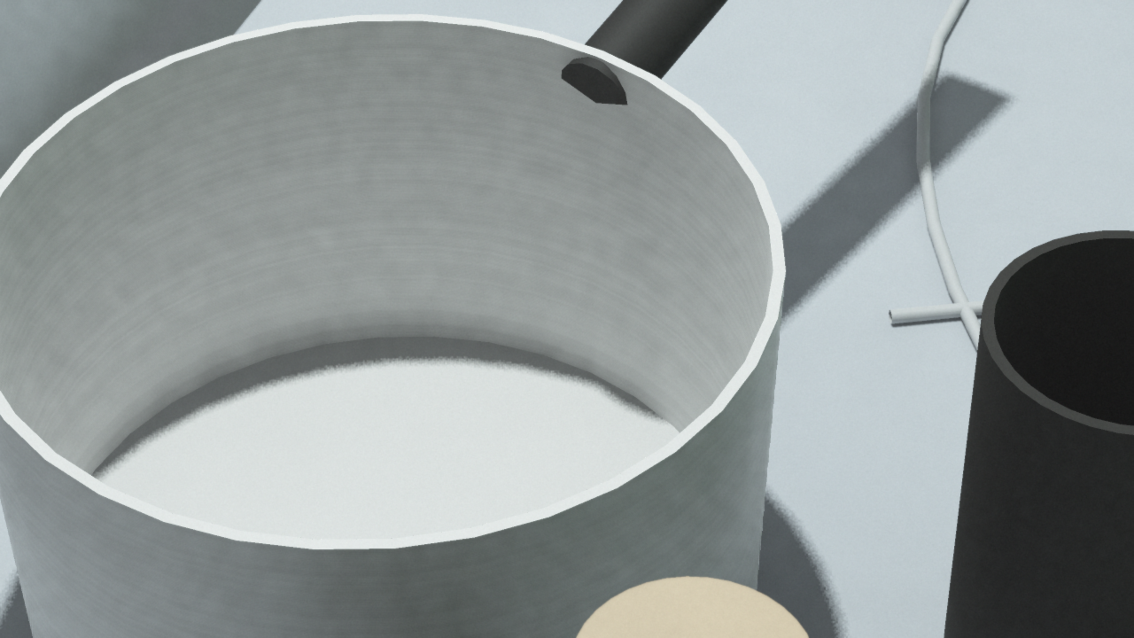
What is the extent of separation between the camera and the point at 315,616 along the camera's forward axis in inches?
24.89

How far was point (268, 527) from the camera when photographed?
0.777 meters

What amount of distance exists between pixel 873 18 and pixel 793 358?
175mm

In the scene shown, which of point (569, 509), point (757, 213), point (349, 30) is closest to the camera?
point (569, 509)

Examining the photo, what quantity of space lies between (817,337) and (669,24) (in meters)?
0.124

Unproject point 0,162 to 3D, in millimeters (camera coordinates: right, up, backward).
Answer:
(-179, 49, -898)

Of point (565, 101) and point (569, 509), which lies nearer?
point (569, 509)

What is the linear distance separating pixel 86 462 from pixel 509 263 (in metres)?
0.131

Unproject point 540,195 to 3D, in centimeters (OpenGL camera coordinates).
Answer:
(-0.7, 3.4, -79.2)

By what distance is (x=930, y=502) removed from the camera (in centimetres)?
78.8

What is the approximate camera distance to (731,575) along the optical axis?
2.302ft

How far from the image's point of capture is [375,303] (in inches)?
32.56

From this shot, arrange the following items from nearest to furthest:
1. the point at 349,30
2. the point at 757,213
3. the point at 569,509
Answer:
the point at 569,509 → the point at 757,213 → the point at 349,30

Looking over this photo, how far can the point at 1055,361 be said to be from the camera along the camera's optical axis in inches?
28.43

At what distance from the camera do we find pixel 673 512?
65.3cm

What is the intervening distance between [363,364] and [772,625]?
19.11 inches

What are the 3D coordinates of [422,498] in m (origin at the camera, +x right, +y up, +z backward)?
(-0.040, -0.049, -0.785)

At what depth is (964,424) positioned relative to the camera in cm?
81.1

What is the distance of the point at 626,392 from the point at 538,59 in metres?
0.108

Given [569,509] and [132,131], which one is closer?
[569,509]

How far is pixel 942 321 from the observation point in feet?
2.772

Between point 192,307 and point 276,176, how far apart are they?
0.046 meters

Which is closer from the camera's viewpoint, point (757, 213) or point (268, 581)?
point (268, 581)
